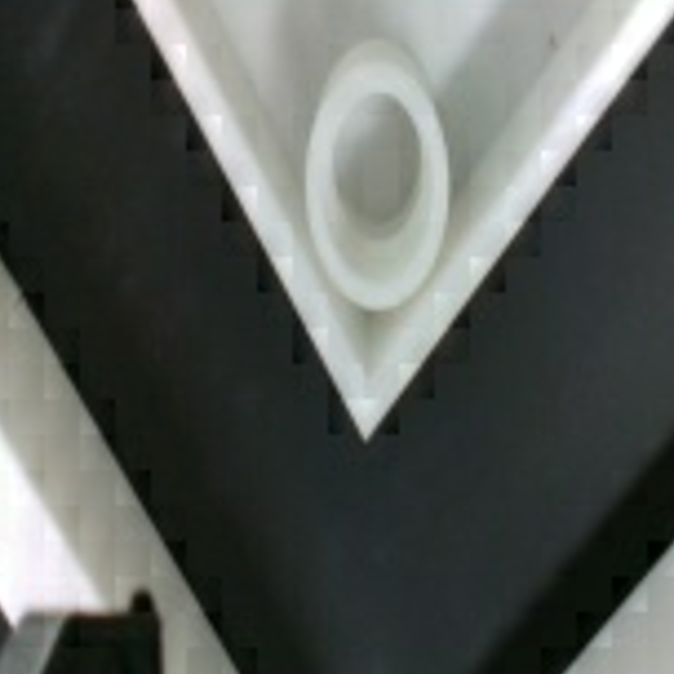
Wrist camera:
If you measured straight from the spot at pixel (600, 600) to the spot at pixel (37, 11) with a ruler, what would you get?
About 0.180 m.
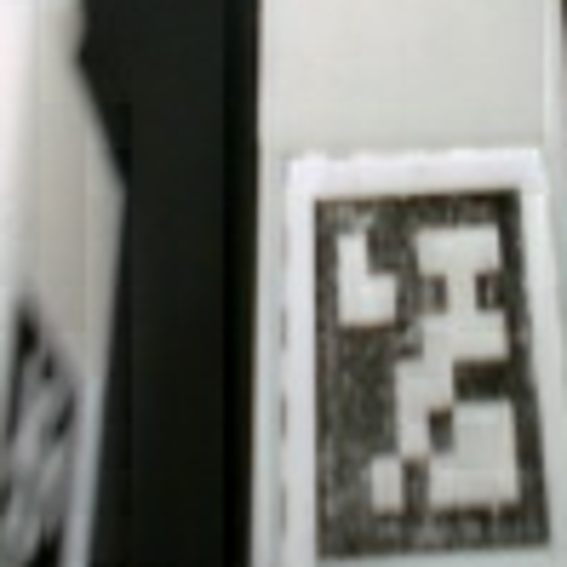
If you measured straight from the spot at pixel (501, 300) to the spot at pixel (14, 191) with a ruler, what would you get?
About 0.055 m.
